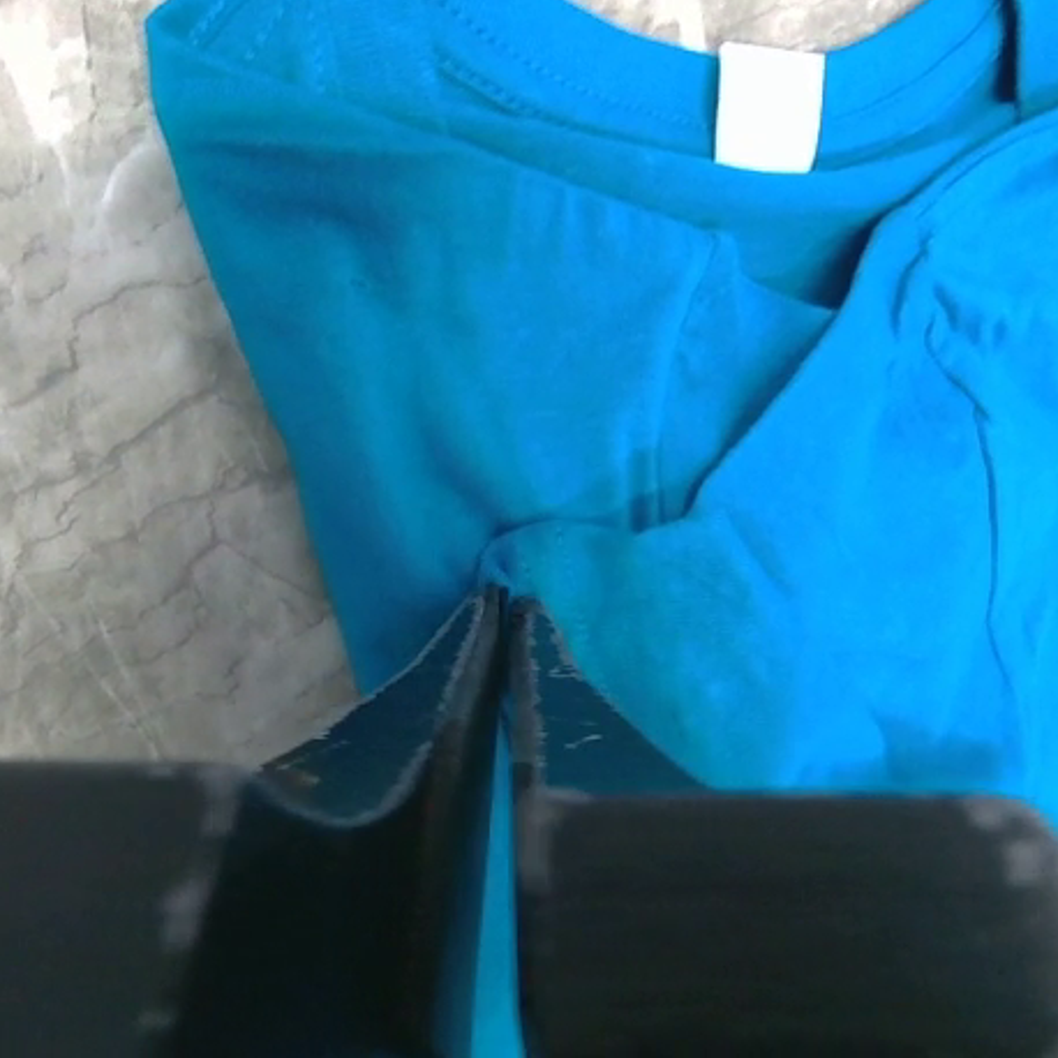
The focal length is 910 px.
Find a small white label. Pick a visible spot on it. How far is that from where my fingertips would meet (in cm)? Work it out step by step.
Where the fingertips would meet: at (505, 617), depth: about 14.9 cm
Small white label: at (768, 116), depth: about 17.2 cm
Forward = object depth - fingertip depth = 17.2 - 14.9 = 2.3 cm
Right of the fingertips: about 4.9 cm
Down from the fingertips: about -9.3 cm
Distance = sqrt(forward^2 + right^2 + down^2) = sqrt(2.3^2 + 4.9^2 + (-9.3)^2) = 10.8 cm
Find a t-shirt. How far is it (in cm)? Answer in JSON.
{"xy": [779, 423], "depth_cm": 17.8}
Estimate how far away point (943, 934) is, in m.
0.03
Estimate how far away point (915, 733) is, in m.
0.21
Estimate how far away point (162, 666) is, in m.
0.13
